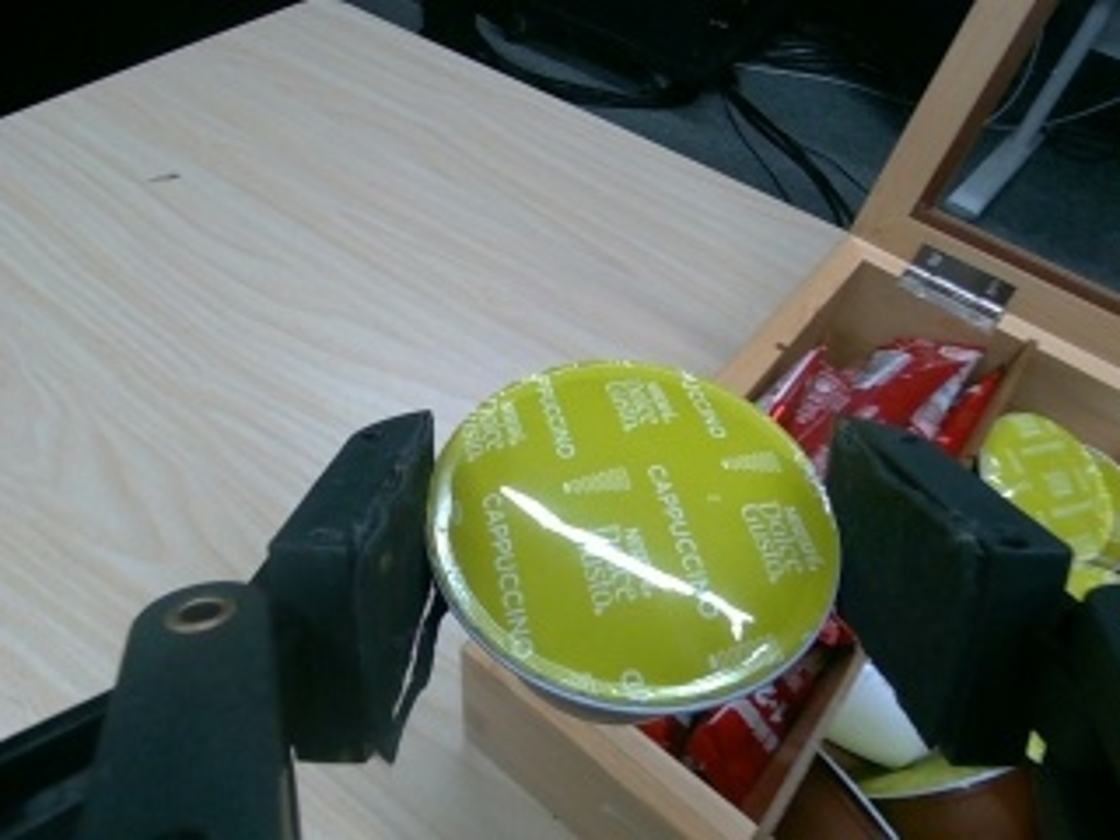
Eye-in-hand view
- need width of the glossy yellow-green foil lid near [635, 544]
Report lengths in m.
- 0.044 m
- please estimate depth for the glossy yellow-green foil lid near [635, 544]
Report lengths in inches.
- 3.2 in
